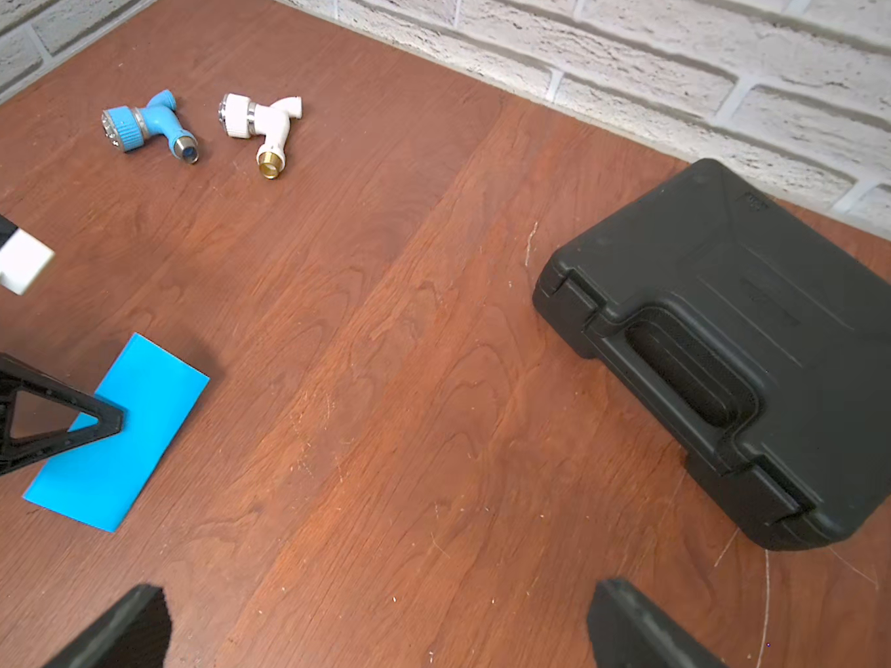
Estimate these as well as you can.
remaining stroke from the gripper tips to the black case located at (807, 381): 0.19 m
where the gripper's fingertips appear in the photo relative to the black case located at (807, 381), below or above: below
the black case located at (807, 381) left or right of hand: right
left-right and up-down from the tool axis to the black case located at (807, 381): 0.28 m right, 0.05 m down
